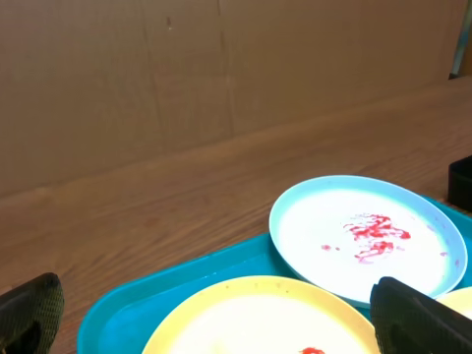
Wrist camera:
For it to be horizontally centred in the picture, the tray @ (125, 316) would have to travel to the right.
In camera directions, the tray @ (125, 316) must be moved to the plate @ (265, 314) by 13.1 centimeters right, 1.0 centimeters up and 1.9 centimeters back.
